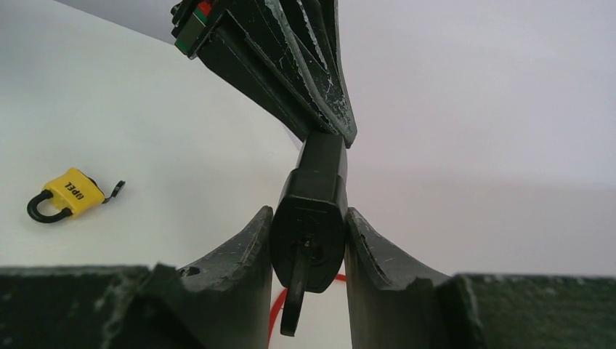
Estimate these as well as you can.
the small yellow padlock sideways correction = Left 0.258 m
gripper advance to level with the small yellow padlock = 0.118 m
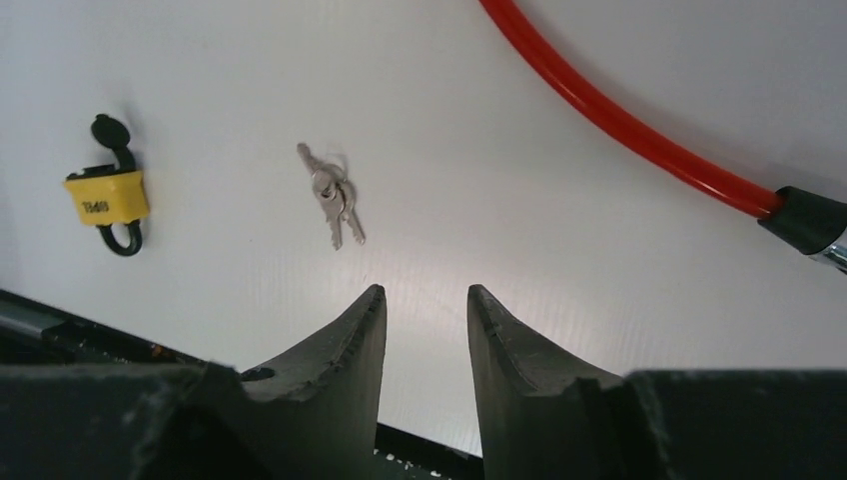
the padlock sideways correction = Left 0.220 m
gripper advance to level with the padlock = 0.132 m
